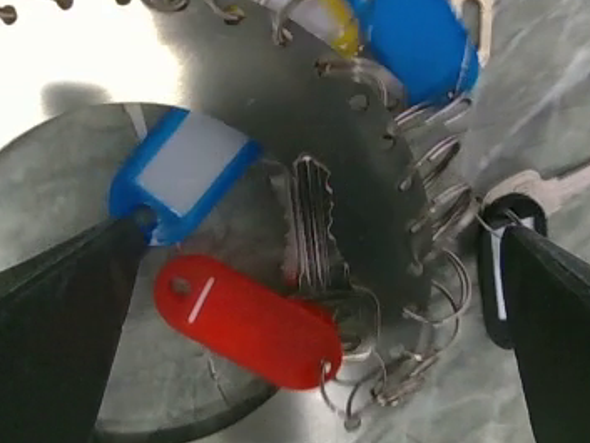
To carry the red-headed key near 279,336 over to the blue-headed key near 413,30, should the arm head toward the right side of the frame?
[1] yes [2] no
1
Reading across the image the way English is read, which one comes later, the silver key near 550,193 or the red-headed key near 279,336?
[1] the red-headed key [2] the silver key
2
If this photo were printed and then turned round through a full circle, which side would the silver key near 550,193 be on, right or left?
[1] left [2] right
2
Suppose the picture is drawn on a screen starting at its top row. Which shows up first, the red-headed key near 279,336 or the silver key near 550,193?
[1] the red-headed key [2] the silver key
2
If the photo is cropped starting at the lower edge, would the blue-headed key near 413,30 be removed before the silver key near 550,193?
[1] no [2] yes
1
